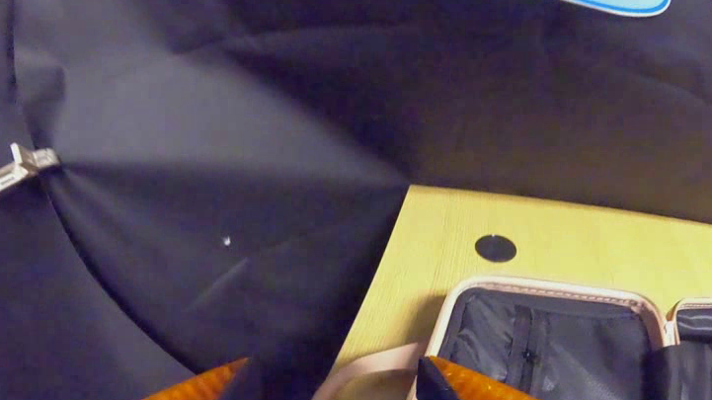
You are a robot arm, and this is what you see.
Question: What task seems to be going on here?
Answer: A gripper seems to be reaching toward an open case, perhaps to pack or handle it.

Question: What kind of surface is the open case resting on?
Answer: A light wooden tabletop

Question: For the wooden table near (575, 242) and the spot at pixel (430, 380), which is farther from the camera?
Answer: The wooden table near (575, 242)

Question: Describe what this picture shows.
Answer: Two orange gripper fingers point toward an open, pink-edged case with a dark lining on a light wood surface, with black fabric around it.

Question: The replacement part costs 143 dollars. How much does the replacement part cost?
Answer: 143 dollars

